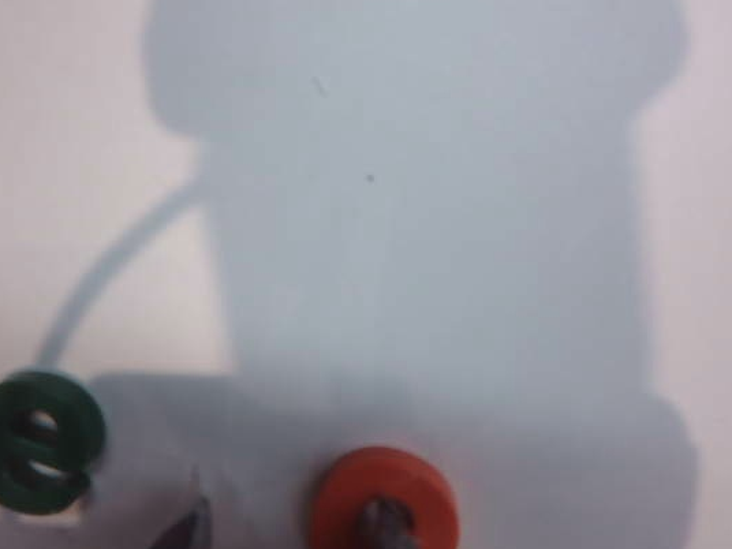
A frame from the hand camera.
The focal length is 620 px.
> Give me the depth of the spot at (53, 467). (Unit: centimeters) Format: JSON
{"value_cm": 10.3}
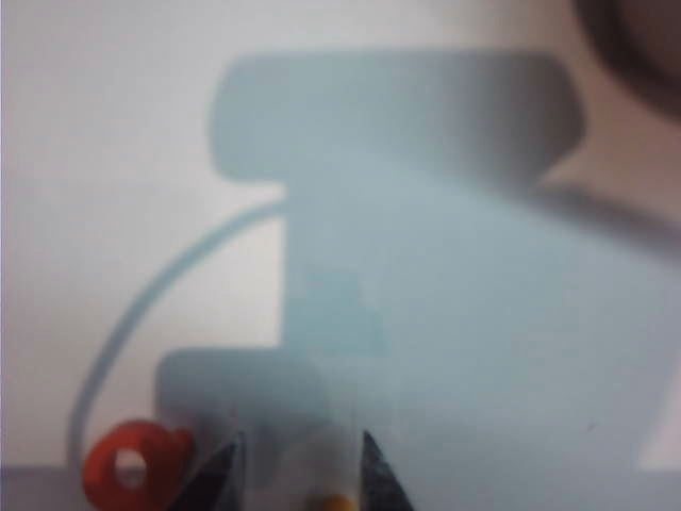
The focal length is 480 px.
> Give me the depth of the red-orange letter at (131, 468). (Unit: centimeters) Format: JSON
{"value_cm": 11.5}
